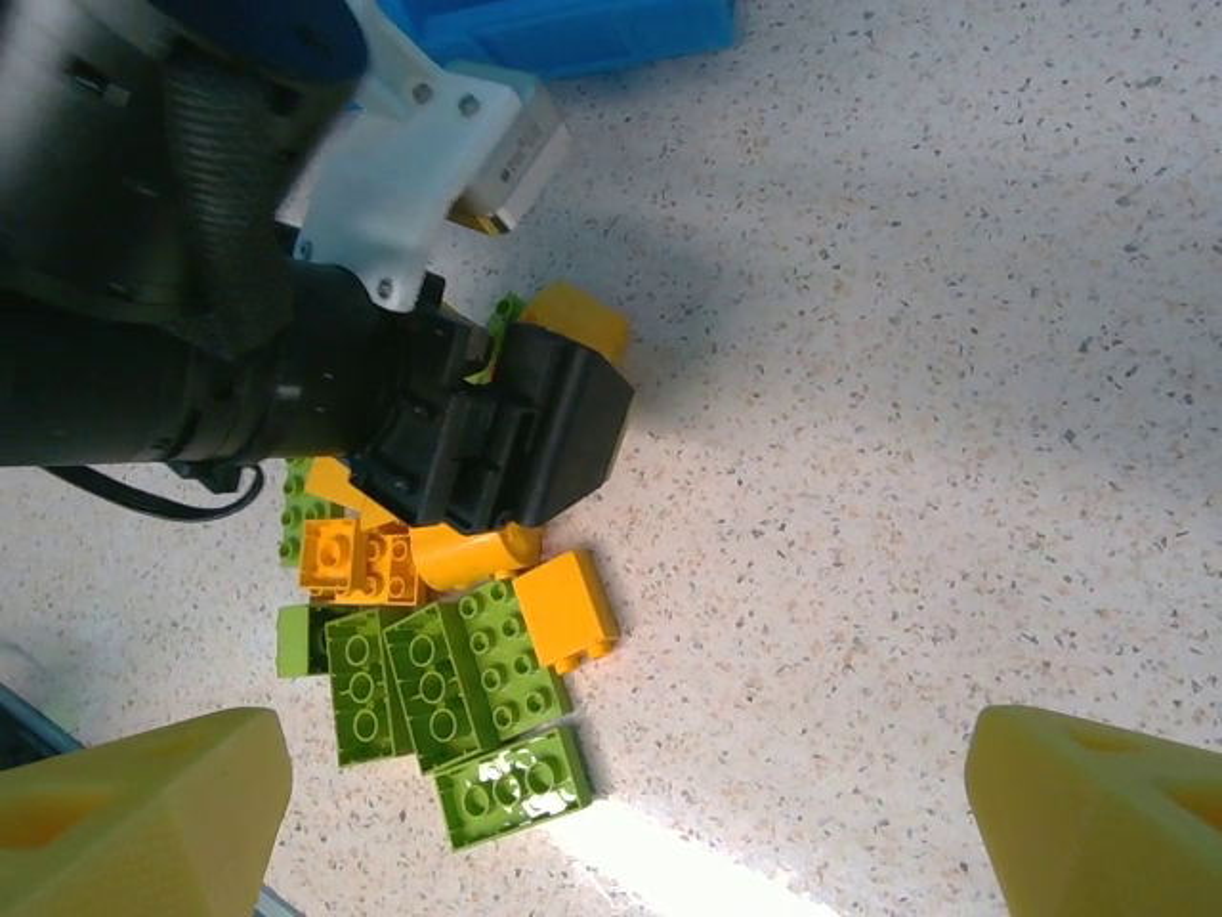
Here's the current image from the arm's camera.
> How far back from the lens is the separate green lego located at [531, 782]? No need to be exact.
0.29 m
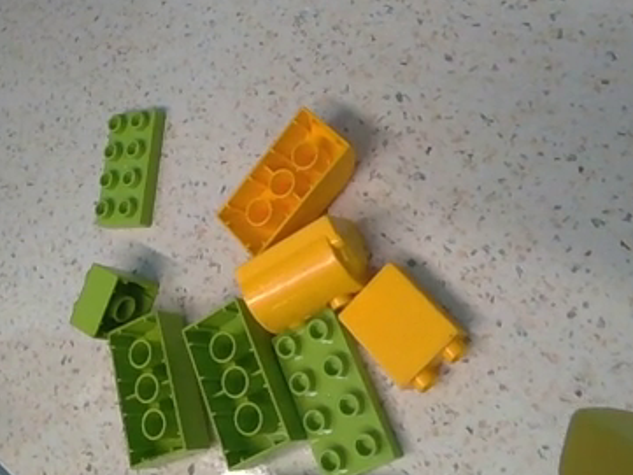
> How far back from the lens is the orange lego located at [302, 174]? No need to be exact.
0.30 m
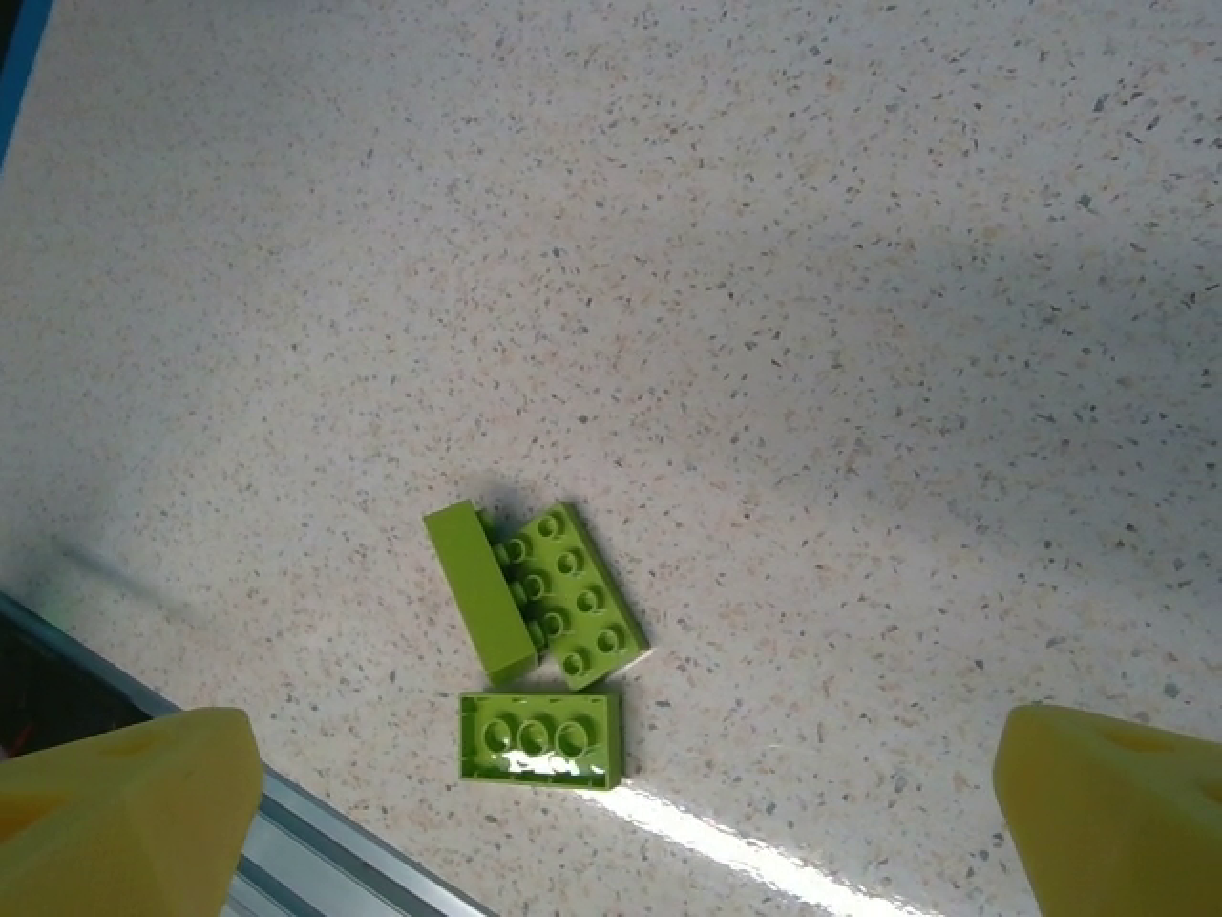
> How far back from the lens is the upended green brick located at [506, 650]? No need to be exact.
0.26 m
